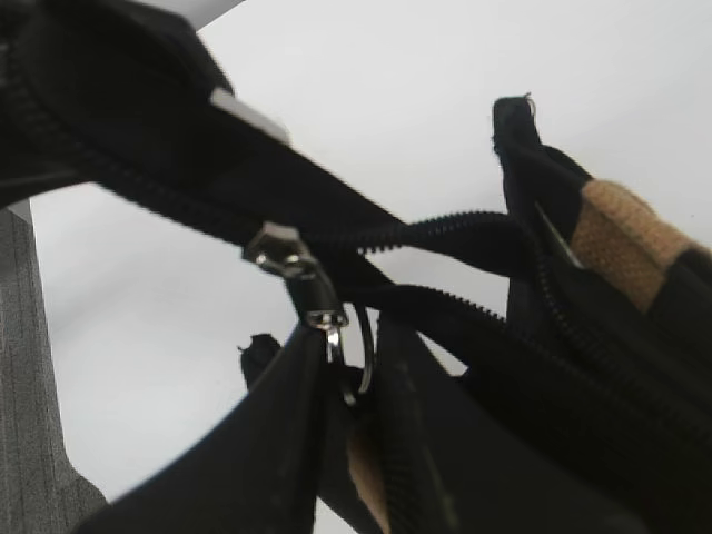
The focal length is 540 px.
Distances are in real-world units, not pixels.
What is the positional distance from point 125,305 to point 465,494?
400 millimetres

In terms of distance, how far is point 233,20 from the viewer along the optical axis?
55.3 centimetres

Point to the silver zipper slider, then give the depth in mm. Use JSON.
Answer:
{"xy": [277, 251], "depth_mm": 102}

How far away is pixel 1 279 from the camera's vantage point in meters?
2.009

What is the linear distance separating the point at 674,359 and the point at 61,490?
166.3cm

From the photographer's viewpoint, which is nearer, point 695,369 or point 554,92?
point 695,369

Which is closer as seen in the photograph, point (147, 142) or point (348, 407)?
point (147, 142)

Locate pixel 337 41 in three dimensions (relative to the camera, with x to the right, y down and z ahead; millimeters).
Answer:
(-18, -177, 474)

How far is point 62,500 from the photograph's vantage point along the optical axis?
1.403 m

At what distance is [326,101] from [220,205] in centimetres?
36.2

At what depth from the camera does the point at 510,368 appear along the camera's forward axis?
116 mm

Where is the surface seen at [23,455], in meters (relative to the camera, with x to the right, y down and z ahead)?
(-0.933, 0.583, 1.532)

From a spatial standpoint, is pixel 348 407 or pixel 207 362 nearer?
pixel 348 407

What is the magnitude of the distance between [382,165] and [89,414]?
0.263 m

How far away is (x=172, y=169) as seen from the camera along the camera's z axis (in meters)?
0.092

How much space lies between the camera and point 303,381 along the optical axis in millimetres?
90

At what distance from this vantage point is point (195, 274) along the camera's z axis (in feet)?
1.323

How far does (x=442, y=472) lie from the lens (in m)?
0.065
